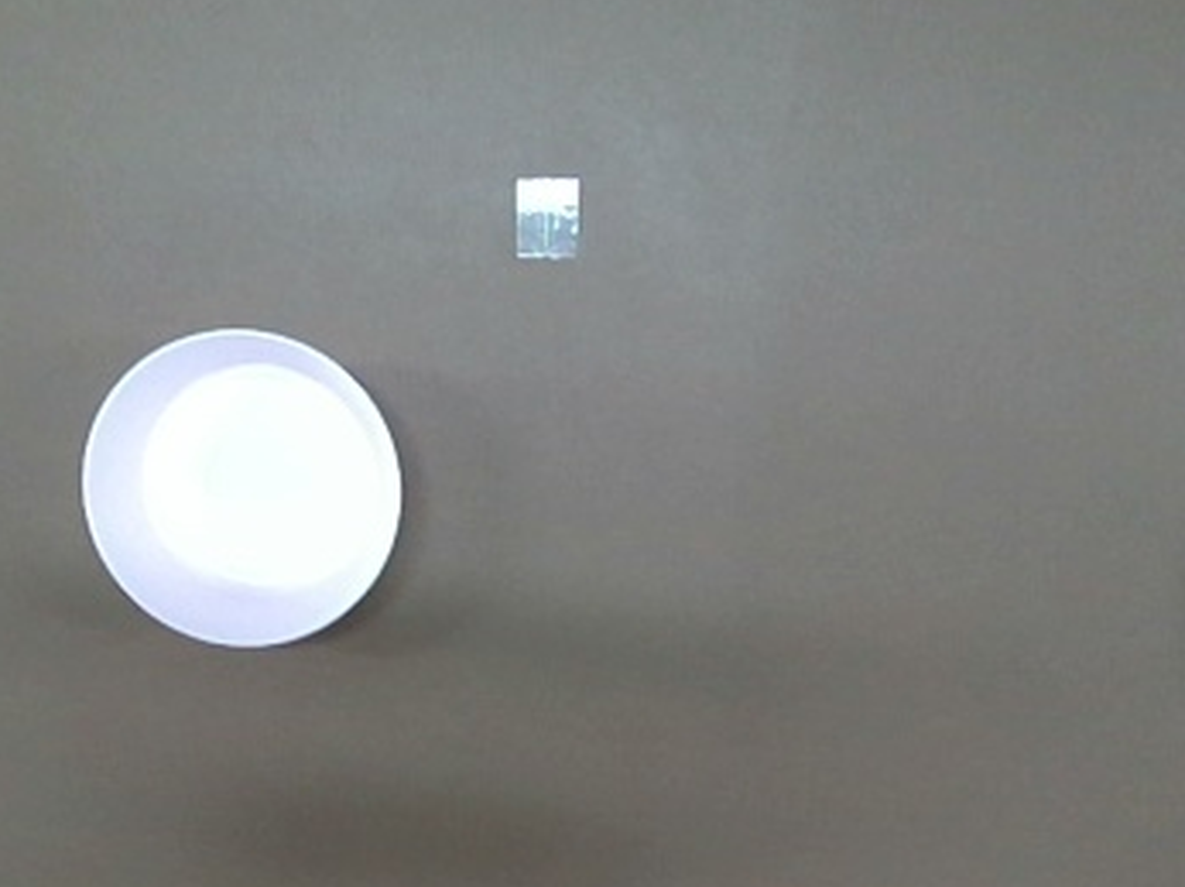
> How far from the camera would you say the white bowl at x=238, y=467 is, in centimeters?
53.8
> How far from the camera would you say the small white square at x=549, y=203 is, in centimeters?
51.8
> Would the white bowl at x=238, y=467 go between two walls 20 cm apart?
Yes
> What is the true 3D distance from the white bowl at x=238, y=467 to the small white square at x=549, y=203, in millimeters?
162
